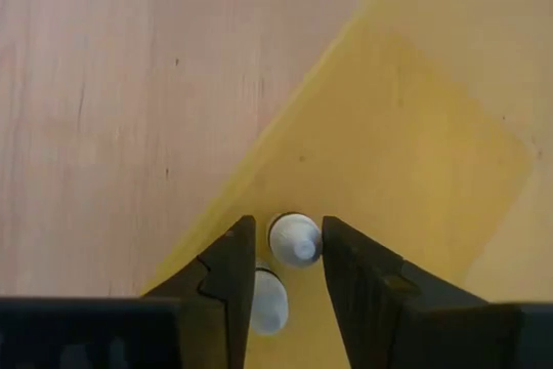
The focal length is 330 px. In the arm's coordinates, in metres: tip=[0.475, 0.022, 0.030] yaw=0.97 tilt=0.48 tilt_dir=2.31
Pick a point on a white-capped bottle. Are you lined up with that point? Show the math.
White-capped bottle: at (294, 239)
Going straight down, the gripper lands at: (286, 241)
Gap right in the image ~ 0.001 m
Gap up in the image ~ 0.001 m
Image right, in the arm's axes = (cos(yaw), sin(yaw)) = (cos(0.97), sin(0.97)) = (0.565, 0.825)
Image up, in the arm's axes = (-sin(yaw), cos(yaw)) = (-0.825, 0.565)
Move = gap right * image right + gap up * image up = 0.001 * (0.565, 0.825) + 0.001 * (-0.825, 0.565) = (0.000, 0.001) m
New position = tip + move = (0.475, 0.022) + (0.000, 0.001) = (0.475, 0.023) m
Length of the move = sqrt(0.000**2 + 0.001**2) = 0.001 m
Lined up (within 0.02 m)? 0.001 < 0.02, so yes
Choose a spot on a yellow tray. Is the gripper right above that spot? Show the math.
Yellow tray: at (408, 154)
Going straight down, the gripper lands at: (286, 241)
Gap right in the image ~ 0.063 m
Gap up in the image ~ 0.037 m
Image right, in the arm's axes = (cos(yaw), sin(yaw)) = (cos(0.97), sin(0.97)) = (0.565, 0.825)
Image up, in the arm's axes = (-sin(yaw), cos(yaw)) = (-0.825, 0.565)
Move = gap right * image right + gap up * image up = 0.063 * (0.565, 0.825) + 0.037 * (-0.825, 0.565) = (0.005, 0.073) m
New position = tip + move = (0.475, 0.022) + (0.005, 0.073) = (0.480, 0.095) m
Length of the move = sqrt(0.005**2 + 0.073**2) = 0.073 m
Lined up (within 0.02 m)? 0.073 >= 0.02, so no
